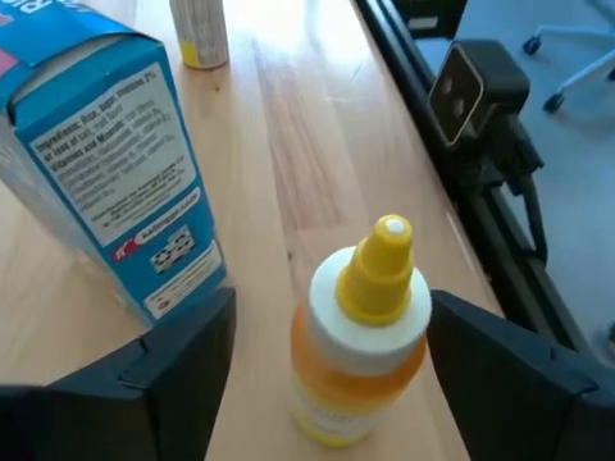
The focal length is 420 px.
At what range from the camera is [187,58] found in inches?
11.53

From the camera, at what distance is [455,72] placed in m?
0.229

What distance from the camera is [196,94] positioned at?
0.931ft

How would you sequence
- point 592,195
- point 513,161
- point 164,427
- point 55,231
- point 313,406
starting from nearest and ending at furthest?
point 164,427 < point 313,406 < point 55,231 < point 513,161 < point 592,195

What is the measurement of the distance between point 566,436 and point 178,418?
59 millimetres

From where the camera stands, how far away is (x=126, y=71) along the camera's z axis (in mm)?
95

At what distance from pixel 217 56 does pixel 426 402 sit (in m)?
0.257

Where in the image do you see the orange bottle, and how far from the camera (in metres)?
(360, 336), 0.084 metres

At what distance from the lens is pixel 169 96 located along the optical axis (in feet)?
0.357

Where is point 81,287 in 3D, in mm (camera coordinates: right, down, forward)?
(-109, 27, 194)

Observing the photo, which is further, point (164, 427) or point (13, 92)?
point (13, 92)

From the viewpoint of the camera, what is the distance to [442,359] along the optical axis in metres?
0.096

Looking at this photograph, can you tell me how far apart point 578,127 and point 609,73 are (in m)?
0.385

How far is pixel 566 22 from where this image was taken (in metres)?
1.999

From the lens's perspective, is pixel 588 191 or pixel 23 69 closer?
pixel 23 69

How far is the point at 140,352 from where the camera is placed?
0.223 feet

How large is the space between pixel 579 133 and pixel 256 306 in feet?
5.637

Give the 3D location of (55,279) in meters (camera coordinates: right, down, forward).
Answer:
(-0.123, 0.024, 0.196)
